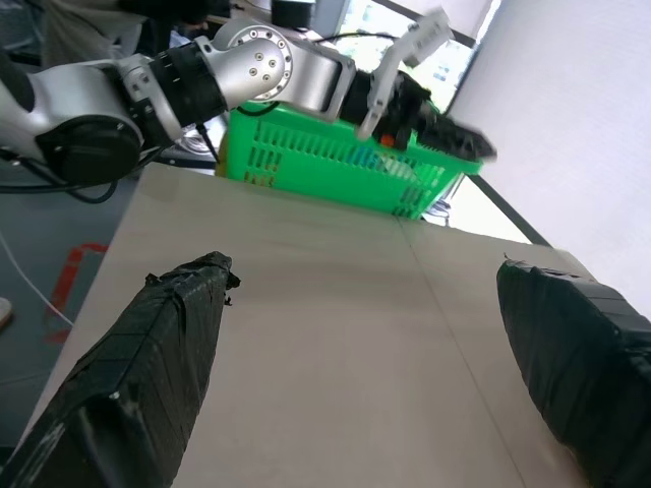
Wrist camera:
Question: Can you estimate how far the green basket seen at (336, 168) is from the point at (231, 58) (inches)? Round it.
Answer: My estimate is 11 inches.

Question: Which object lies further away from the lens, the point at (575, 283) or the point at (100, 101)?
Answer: The point at (100, 101) is farther.

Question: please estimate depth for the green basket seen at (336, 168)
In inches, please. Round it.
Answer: Roughly 22 inches.

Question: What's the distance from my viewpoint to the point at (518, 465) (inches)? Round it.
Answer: Roughly 14 inches.

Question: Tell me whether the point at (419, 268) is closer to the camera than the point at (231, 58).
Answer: No

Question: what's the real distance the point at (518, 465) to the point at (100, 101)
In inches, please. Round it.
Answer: approx 17 inches

